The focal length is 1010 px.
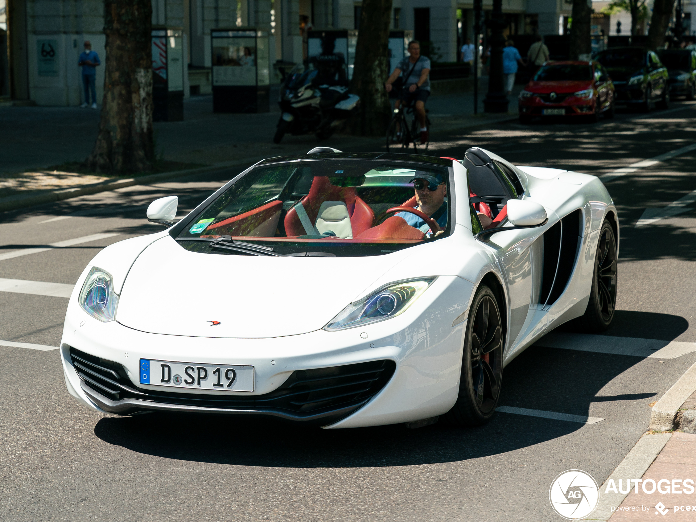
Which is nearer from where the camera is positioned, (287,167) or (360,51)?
(287,167)

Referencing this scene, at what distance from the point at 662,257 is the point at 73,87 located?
72.1 ft

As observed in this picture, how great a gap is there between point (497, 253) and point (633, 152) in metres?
14.2

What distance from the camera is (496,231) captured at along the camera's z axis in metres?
4.97

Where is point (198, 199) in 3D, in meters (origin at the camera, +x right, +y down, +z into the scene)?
(-1.98, -0.82, 13.36)

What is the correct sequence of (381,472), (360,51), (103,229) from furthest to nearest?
(360,51) → (103,229) → (381,472)

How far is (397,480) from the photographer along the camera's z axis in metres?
4.08

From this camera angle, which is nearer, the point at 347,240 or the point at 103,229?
the point at 347,240

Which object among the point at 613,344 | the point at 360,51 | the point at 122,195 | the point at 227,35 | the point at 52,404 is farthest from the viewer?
the point at 227,35

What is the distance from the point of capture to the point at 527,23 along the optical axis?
68562 millimetres

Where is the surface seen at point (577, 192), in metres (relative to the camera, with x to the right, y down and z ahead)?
(1.42, -0.42, 6.25)

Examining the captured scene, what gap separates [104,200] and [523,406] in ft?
32.3

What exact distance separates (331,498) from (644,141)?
1764 centimetres

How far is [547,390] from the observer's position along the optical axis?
5318mm

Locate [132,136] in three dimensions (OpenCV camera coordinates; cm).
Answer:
(-336, -194, 1573)

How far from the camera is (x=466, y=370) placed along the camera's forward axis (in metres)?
4.46

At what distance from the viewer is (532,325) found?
542 cm

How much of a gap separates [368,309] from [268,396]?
0.55m

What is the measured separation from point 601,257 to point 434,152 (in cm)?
1256

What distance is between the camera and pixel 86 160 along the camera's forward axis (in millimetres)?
15800

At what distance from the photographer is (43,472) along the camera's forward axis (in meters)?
4.20

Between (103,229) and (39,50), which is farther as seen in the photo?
(39,50)

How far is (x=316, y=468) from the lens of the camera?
165 inches
